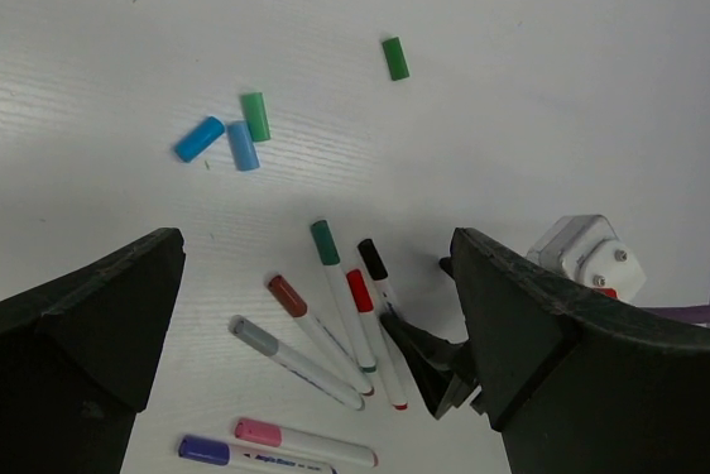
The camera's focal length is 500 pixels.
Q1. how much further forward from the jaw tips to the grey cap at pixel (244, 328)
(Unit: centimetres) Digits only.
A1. 4.4

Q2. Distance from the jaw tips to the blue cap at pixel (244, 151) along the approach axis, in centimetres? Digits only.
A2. 12.4

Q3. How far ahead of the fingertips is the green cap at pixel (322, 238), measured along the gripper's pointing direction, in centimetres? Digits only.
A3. 10.1

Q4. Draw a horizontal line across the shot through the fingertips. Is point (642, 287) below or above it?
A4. below

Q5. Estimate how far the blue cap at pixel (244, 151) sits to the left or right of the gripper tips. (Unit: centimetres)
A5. 5.0 left

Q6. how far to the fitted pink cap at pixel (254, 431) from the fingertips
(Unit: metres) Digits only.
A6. 0.229

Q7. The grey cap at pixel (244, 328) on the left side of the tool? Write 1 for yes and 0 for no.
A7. 1

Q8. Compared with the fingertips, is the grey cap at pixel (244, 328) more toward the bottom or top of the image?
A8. bottom

